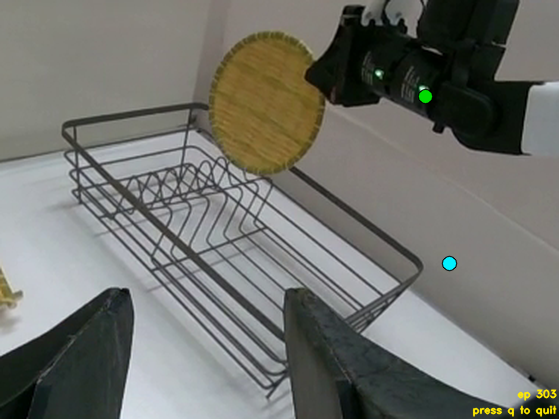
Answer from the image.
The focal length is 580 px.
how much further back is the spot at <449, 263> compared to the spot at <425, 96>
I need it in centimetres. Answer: It's 33.1 cm deeper.
